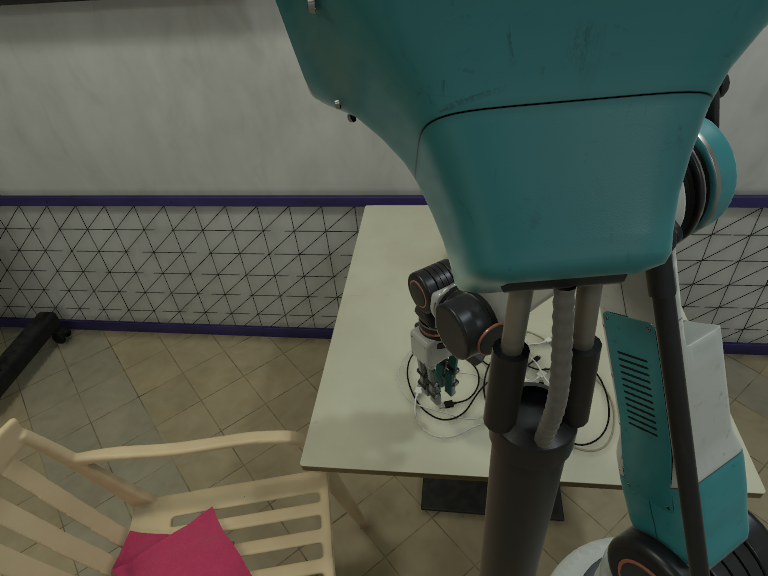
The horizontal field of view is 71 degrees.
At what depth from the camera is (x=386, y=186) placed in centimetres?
182.5

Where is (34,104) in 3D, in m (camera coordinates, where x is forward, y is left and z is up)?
(1.786, 1.159, 0.609)

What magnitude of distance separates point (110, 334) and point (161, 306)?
0.328m

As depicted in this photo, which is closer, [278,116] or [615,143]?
[615,143]

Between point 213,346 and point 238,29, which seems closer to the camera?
point 238,29

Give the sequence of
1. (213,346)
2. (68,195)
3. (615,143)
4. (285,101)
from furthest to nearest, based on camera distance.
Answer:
(213,346) → (68,195) → (285,101) → (615,143)

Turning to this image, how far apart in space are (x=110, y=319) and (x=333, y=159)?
1384 millimetres

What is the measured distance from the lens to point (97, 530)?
1198mm

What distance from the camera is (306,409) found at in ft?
6.734

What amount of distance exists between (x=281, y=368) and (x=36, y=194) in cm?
113.7

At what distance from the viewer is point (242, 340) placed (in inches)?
93.13

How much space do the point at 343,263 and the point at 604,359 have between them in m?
1.109

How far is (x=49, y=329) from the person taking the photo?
2347mm

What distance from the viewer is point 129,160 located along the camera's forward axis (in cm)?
188.3

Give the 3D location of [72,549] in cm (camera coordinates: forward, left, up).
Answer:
(112.9, 65.3, -54.8)

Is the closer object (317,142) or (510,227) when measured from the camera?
(510,227)

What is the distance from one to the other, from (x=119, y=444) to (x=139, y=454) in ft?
3.011

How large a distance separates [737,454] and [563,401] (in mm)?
314

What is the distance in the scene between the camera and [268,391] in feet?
7.001

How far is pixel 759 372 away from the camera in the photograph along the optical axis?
2.031 metres

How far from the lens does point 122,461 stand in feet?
6.349

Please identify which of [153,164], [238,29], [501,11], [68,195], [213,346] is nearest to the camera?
[501,11]

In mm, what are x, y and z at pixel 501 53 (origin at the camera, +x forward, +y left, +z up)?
(225, -49, 98)
